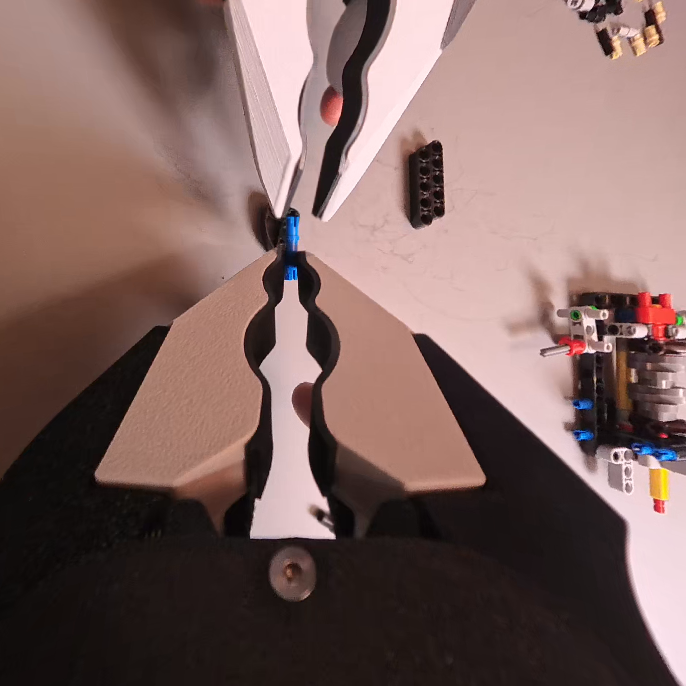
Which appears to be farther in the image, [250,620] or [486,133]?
[486,133]

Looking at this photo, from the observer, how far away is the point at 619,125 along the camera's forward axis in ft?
0.851

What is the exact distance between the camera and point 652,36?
0.866 ft

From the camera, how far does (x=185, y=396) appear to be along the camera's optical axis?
7.7 centimetres

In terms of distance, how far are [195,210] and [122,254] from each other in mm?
35

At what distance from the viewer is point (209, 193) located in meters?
0.160

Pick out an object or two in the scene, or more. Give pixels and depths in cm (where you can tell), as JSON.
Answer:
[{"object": "part-built lego model", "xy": [642, 387], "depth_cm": 23.6}, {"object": "blue pin", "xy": [291, 245]}]

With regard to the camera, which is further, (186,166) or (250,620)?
(186,166)

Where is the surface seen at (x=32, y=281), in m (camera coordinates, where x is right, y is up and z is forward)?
(-0.116, 0.023, 0.135)

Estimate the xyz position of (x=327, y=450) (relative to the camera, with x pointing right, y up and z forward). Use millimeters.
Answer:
(-4, -18, 75)

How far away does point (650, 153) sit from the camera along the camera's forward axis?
271 mm

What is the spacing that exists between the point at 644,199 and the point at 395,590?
306 millimetres

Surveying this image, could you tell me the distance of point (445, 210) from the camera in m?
0.209

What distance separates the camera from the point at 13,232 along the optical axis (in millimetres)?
131

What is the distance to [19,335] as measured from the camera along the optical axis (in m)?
0.134

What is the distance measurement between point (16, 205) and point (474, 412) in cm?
16.6

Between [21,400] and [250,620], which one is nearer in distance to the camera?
[250,620]

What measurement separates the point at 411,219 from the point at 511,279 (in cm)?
6.7
